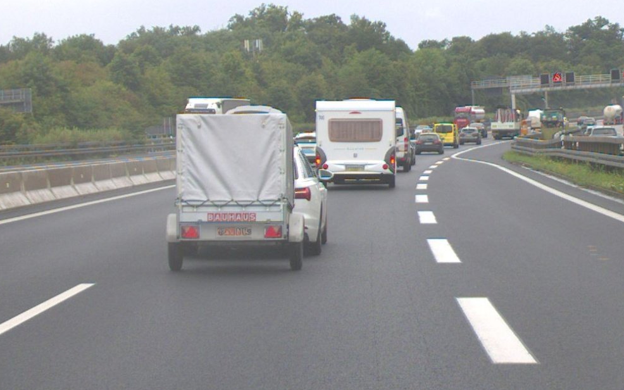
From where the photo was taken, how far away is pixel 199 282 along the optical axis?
23022mm

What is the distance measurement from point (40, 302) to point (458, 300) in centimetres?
388

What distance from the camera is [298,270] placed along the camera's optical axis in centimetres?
2441

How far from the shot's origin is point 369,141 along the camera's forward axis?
61313 mm

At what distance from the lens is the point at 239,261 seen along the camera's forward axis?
23.8 m

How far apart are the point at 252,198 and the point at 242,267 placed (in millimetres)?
757

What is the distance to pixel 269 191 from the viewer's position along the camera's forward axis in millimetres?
23839

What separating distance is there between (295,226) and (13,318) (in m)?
5.85

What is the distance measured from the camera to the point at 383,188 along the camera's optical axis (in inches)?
2412

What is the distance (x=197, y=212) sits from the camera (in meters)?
23.9

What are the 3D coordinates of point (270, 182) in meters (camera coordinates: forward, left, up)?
(23.84, 0.46, 0.14)

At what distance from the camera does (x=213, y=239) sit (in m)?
23.9

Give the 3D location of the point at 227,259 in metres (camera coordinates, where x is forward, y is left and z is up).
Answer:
(23.85, 0.93, -0.71)

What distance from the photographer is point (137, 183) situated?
206 feet

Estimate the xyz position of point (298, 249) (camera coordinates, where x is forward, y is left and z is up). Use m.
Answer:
(24.38, 0.15, -0.60)
